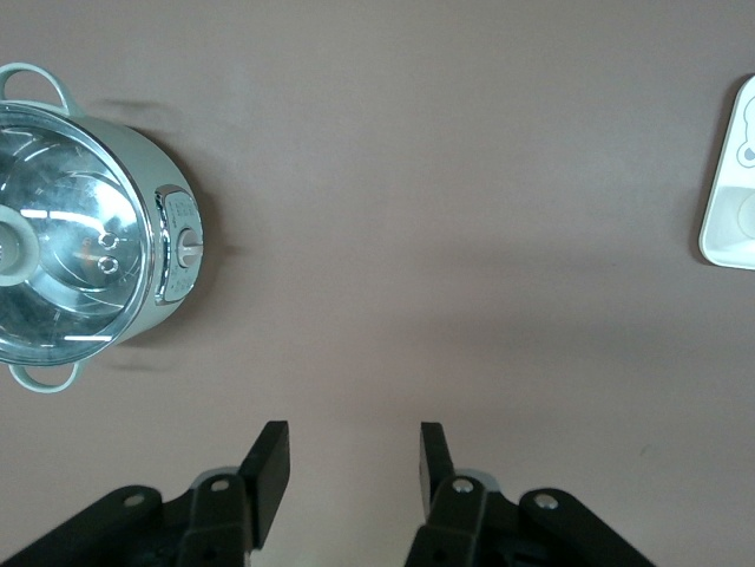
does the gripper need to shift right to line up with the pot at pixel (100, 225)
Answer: No
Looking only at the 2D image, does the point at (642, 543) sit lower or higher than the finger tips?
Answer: Lower.
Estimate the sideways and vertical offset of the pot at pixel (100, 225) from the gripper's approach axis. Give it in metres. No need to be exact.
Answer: Left by 0.29 m / up by 0.10 m.
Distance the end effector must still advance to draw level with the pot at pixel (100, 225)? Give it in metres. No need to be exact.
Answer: Roughly 0.33 m.
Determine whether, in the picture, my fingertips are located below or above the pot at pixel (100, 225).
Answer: Below.
